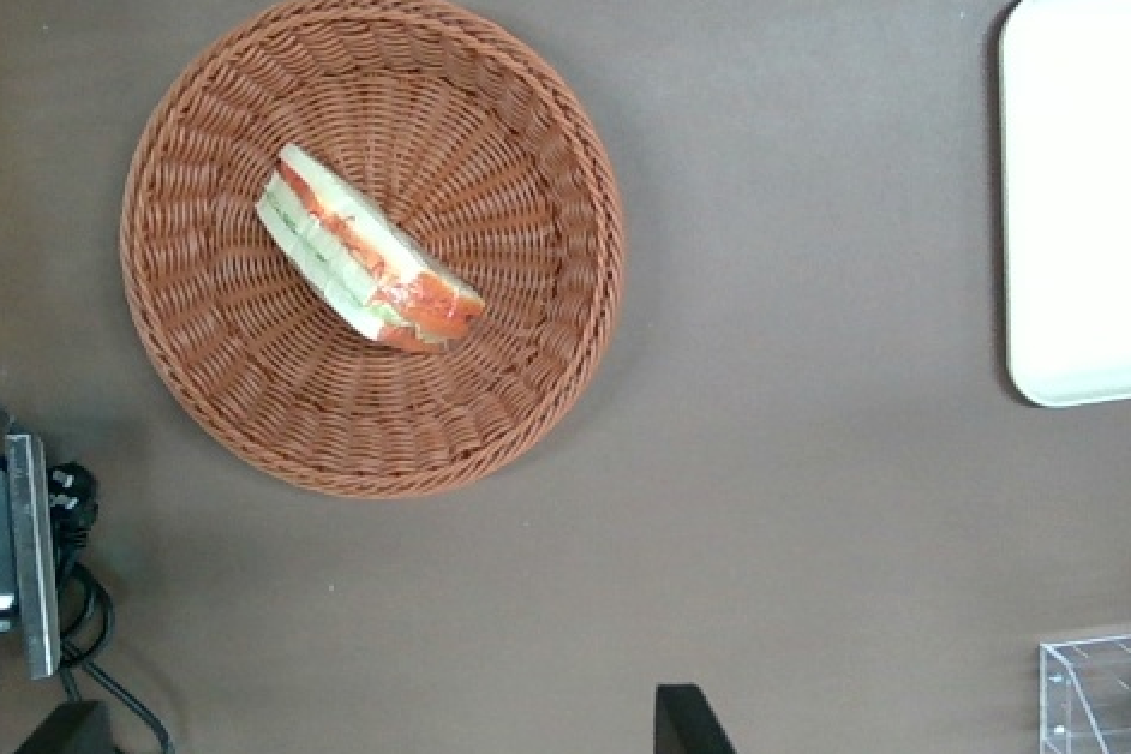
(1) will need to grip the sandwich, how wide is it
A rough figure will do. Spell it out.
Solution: fifty-three millimetres
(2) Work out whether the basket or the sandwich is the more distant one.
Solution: the basket
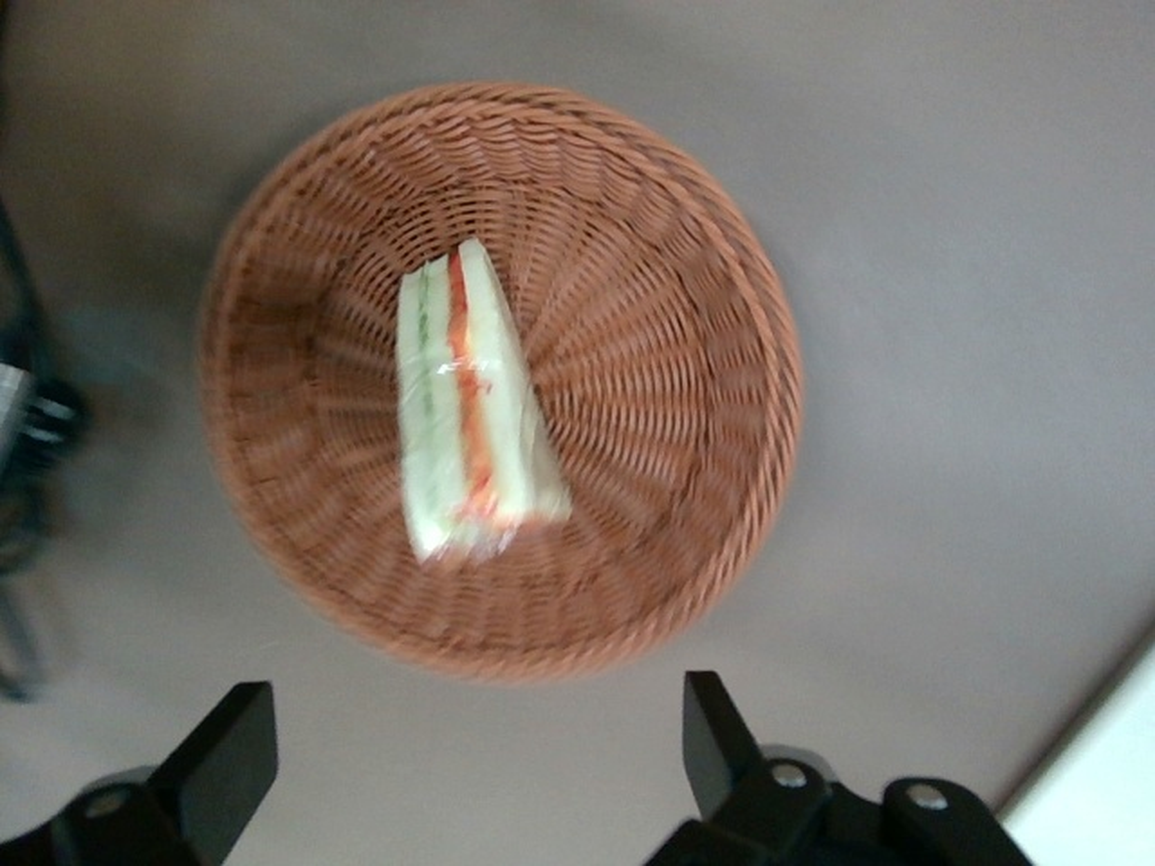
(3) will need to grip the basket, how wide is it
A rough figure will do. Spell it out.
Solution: two hundred eighty-five millimetres
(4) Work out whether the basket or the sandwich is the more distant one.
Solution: the basket
